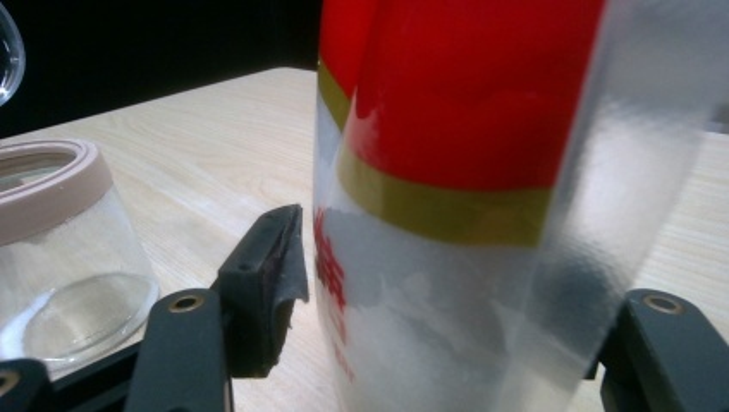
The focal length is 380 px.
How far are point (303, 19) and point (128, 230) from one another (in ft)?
3.510

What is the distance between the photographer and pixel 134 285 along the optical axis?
7.73 inches

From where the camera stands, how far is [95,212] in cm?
16.8

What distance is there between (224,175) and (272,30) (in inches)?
31.80

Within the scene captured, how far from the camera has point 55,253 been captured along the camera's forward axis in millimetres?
157

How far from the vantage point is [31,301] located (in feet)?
0.529

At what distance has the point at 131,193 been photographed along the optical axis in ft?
1.123

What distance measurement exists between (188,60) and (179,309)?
0.936m

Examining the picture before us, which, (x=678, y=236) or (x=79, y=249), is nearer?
(x=79, y=249)

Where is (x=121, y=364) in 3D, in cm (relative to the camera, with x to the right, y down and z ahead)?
(-4.1, 2.7, 6.2)

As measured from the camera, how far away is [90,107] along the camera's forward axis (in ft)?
2.359

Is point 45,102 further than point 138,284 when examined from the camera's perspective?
Yes

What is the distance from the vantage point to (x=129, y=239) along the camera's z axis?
7.67 inches

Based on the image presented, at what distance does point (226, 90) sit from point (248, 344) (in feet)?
2.057

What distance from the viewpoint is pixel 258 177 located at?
1.154ft

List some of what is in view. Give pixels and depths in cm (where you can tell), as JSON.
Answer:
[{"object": "bag", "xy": [465, 172]}, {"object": "jar", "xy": [59, 249], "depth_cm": 15.7}]

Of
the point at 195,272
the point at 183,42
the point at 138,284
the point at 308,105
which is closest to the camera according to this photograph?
the point at 138,284

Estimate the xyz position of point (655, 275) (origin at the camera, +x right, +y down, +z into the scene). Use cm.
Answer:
(17.2, 4.1, 21.8)
